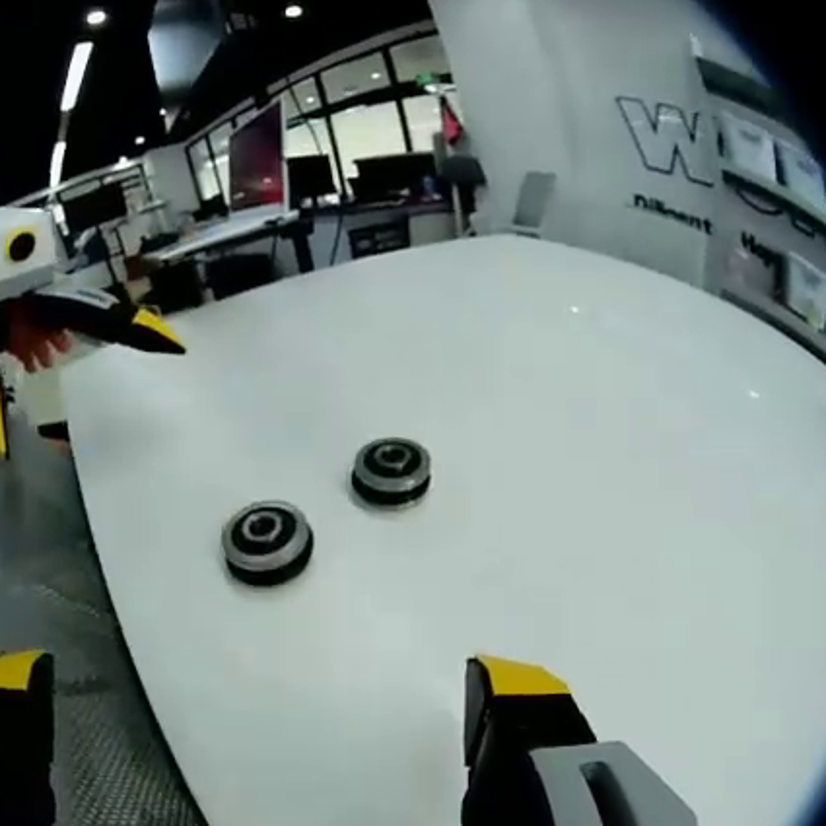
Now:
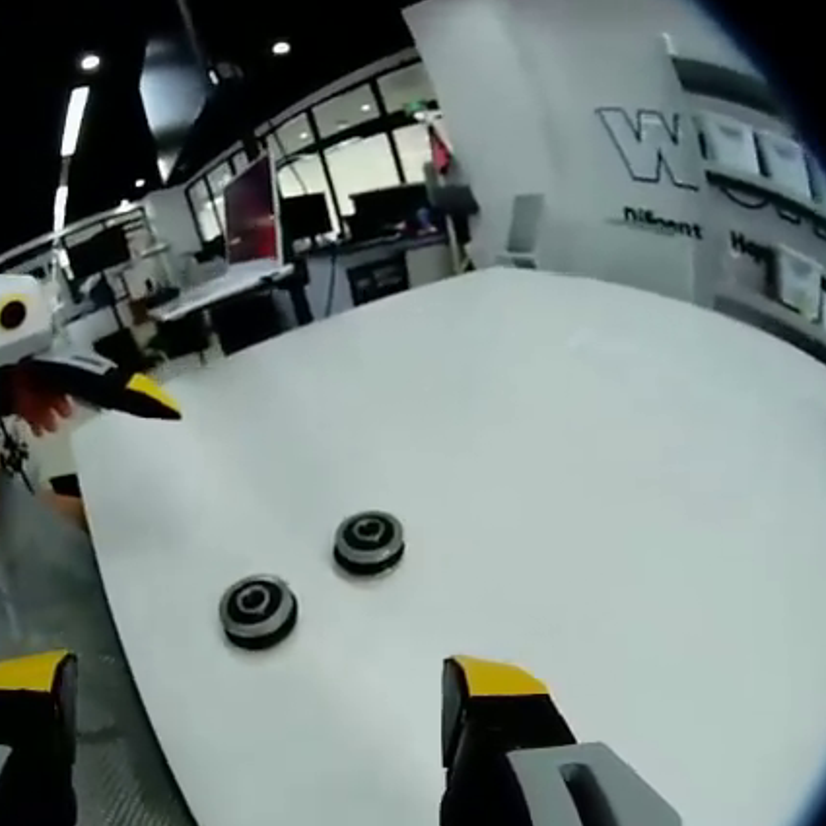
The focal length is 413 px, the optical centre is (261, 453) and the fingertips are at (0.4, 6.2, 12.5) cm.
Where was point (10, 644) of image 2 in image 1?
out of view
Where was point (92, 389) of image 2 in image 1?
[94, 324]
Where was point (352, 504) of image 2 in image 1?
[369, 434]
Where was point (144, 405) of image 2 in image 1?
[148, 339]
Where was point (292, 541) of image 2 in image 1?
[303, 470]
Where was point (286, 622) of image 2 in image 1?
[300, 555]
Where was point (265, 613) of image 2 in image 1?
[275, 542]
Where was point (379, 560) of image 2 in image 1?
[403, 490]
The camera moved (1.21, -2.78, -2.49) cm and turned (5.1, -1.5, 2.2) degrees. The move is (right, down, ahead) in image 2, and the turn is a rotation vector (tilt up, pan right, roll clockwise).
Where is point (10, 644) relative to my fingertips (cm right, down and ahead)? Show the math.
In image 1: out of view, so can't triangulate
Depth by eye ≈ 21.0 cm
Right of the camera ≈ -16.2 cm
Down from the camera ≈ 12.4 cm
Offset = (right, down, depth) - fingertips = (-16.2, 12.4, 21.0) - (0.4, 6.2, 12.5) = (-16.6, 6.2, 8.5) cm
Would the fingertips close on that exact spot? no
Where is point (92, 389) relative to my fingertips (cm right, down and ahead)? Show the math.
In image 1: (94, 324)
Lens distortion: too large to triangulate
Depth by eye ≈ 29.2 cm
Right of the camera ≈ -12.8 cm
Down from the camera ≈ -4.8 cm
Offset = (right, down, depth) - fingertips = (-12.8, -4.8, 29.2) - (0.4, 6.2, 12.5) = (-13.2, -11.0, 16.7) cm
Would the fingertips close on that exact spot? no
